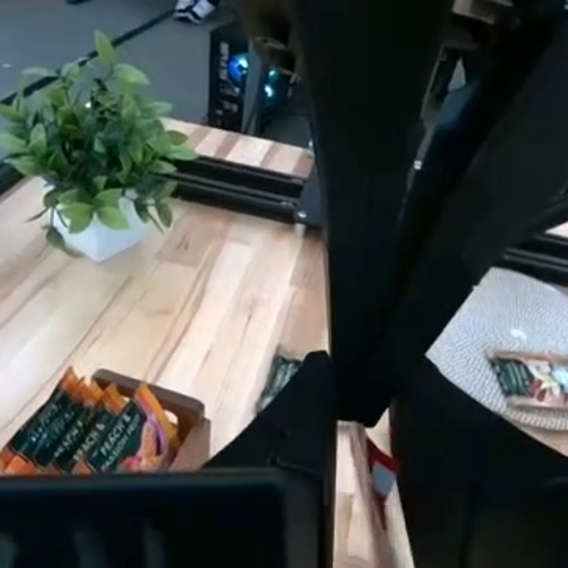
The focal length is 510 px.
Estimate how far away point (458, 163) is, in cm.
8.0
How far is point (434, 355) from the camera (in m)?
0.44
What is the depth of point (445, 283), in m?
0.09
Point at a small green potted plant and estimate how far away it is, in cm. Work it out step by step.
Position in the image: (87, 139)
Edge pixels: (42, 177), (169, 109)
Apparent size = √((169 - 42)² + (177 - 109)²) = 144 px
Real size ≈ 11.6 cm
Distance = focal length × real size / apparent size = 510 × 11.6 / 144 = 41.1 cm
